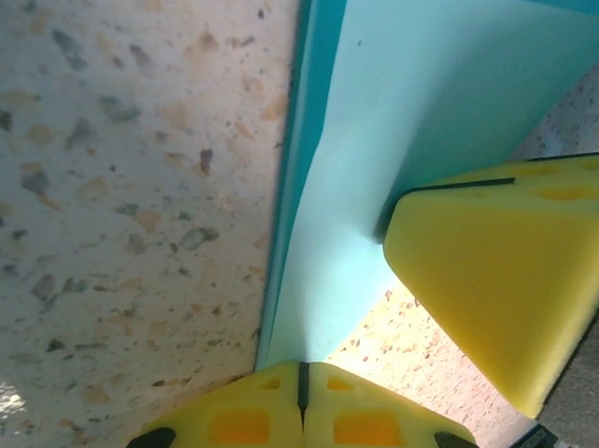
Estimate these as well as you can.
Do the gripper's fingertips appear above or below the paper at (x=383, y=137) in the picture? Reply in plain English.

The gripper's fingertips appear below the paper at (x=383, y=137) in the picture.

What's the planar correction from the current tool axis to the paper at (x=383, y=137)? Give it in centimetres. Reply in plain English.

The in-plane displacement from the gripper axis to the paper at (x=383, y=137) amounts to 1.4 centimetres to the right and 5.5 centimetres up.

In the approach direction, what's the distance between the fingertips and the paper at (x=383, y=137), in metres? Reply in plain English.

Along the gripper's pointing direction, the paper at (x=383, y=137) lies ahead of the fingertips by 0.006 metres.

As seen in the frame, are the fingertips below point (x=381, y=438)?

No.

